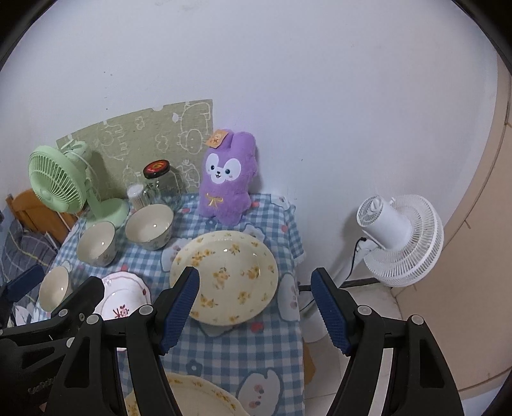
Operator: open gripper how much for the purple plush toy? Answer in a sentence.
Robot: I'd estimate 4.5 inches.
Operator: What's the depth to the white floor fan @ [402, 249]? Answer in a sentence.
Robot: I'd estimate 16.8 inches.
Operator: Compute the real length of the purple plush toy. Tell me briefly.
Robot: around 8.4 inches
